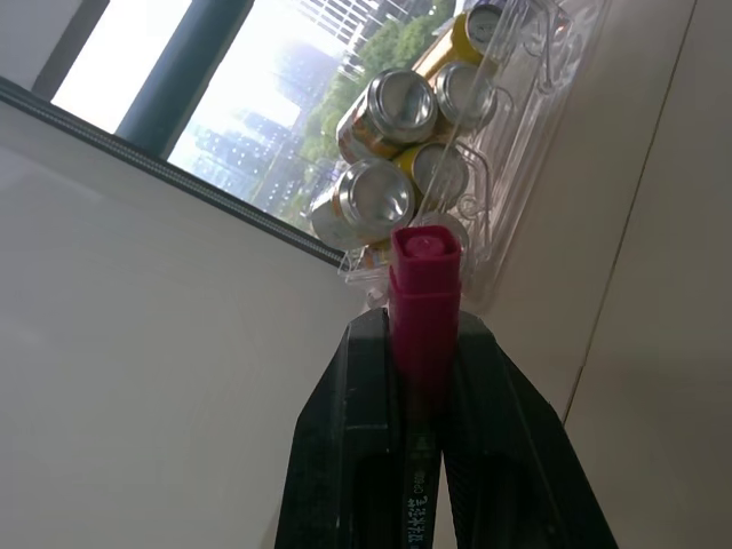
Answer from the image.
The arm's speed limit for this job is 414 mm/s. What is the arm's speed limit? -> 414 mm/s
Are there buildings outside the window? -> Yes, there are.
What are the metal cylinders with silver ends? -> Cans
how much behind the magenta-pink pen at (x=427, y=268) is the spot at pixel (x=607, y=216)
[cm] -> 19.9 centimeters
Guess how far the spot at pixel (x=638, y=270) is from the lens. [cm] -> 22.9 centimeters
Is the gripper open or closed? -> Closed on an object
